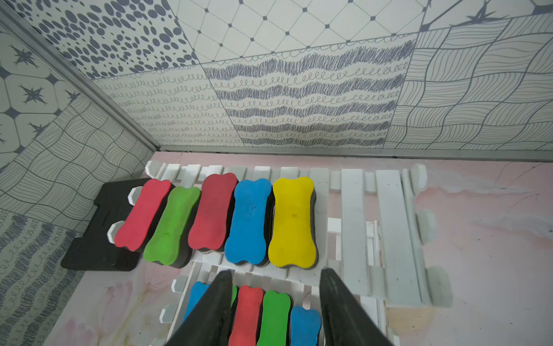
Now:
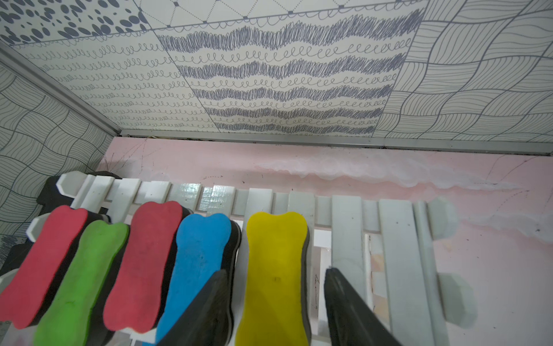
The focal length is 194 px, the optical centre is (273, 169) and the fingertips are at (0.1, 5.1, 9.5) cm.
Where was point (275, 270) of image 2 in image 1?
[293, 210]
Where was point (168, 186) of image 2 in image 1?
[221, 168]
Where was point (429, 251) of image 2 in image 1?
[411, 200]
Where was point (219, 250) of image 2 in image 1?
[264, 199]
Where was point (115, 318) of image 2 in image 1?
[196, 241]
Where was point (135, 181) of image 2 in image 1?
[197, 166]
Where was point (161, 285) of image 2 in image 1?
[226, 221]
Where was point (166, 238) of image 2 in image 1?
[226, 195]
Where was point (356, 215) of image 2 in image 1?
[359, 181]
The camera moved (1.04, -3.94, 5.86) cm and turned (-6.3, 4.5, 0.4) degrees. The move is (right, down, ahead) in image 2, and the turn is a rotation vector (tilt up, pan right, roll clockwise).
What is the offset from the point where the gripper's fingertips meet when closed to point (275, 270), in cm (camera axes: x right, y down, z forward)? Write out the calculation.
Same point in image 1: (293, 210)
Lens distortion: small
Without the rotation = (293, 210) rotated by (6.3, -4.5, -0.4) degrees = (278, 188)
Parallax in y = 188 − 270 = -82 px
Pixels from centre = 188 − 169 = 19 px
Depth = (focal length × move down − pixels from centre × move ahead) / parallax = (194 × (-3.94) − 19 × 5.86) / (-82) = (-764.36 − 111.34) / (-82) = -875.7 / (-82) = 10.7 cm
Right of the camera ≈ 0.1 cm
Down from the camera ≈ 5.2 cm
From the fingertips = (right, down, depth) − fingertips = (0.1, 5.2, 10.7) − (0.1, 5.1, 9.5) = (0.0, 0.1, 1.2) cm
Between the fingers? maybe
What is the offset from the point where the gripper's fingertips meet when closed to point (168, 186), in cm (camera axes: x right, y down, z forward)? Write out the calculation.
Same point in image 1: (221, 168)
Lens distortion: small
Without the rotation = (221, 168) rotated by (6.3, -4.5, -0.4) degrees = (204, 147)
Parallax in y = 147 − 186 = -39 px
Pixels from centre = 147 − 169 = -22 px
Depth = (focal length × move down − pixels from centre × move ahead) / parallax = (194 × (-3.94) − (-22) × 5.86) / (-39) = (-764.36 − (-128.92)) / (-39) = -635.44 / (-39) = 16.3 cm
Right of the camera = (x − centre x) × depth / focal length = (168 − 273) × 16.3 / 194 = -8.8 cm
Down from the camera = (y − centre y) × depth / focal length = (186 − 169) × 16.3 / 194 = 1.4 cm
From the fingertips = (right, down, depth) − fingertips = (-8.8, 1.4, 16.3) − (0.1, 5.1, 9.5) = (-8.9, -3.7, 6.8) cm
Between the fingers? no
